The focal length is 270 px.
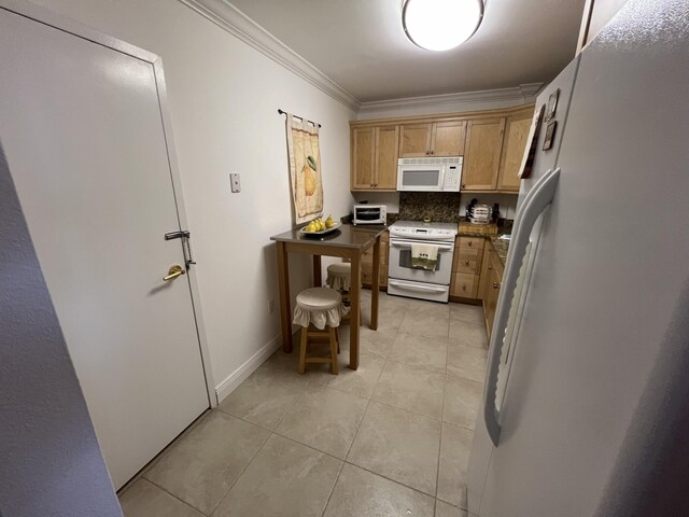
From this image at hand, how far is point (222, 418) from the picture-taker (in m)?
1.70

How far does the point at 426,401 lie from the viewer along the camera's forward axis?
1844 mm

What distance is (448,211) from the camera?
3609 mm

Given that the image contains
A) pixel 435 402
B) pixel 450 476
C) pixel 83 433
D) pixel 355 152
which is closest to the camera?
pixel 83 433

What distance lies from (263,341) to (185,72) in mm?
1830

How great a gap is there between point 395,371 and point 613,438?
6.41 feet

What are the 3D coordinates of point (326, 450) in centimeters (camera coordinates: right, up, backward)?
(-10, -105, -150)

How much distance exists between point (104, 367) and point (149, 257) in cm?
49

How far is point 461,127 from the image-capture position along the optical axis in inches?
120

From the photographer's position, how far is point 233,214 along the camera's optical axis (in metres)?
1.80

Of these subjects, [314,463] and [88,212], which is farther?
[314,463]

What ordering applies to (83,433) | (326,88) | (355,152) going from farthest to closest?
(355,152), (326,88), (83,433)

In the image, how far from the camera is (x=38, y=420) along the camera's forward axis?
416mm

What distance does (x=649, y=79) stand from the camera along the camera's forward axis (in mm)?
319

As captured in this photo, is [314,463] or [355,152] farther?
[355,152]

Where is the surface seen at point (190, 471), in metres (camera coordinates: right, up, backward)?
(-0.78, -1.08, -1.39)

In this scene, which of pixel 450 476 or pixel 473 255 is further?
pixel 473 255

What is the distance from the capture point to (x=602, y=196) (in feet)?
1.29

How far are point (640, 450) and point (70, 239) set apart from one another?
4.95 ft

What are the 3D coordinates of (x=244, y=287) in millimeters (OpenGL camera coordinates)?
(-717, -205, -1977)

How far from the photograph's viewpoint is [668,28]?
0.93 feet

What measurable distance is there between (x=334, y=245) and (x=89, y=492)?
5.20 ft

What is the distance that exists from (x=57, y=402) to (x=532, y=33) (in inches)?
111
